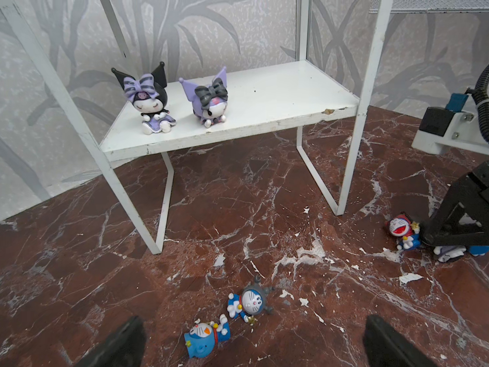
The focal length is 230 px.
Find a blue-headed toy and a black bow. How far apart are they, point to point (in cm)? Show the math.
Blue-headed toy: at (205, 335), depth ~ 22.8 cm
Black bow: at (216, 91), depth ~ 21.8 cm
Gap across the image ~ 22.7 cm
Depth gap = 22.8 - 21.8 = 1.0 cm
Total distance = sqrt(gap across the image**2 + depth gap**2) = sqrt(22.7**2 + 1.0**2) = 22.7 cm
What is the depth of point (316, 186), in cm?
40.8
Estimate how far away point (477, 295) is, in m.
0.253
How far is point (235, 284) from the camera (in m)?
0.293
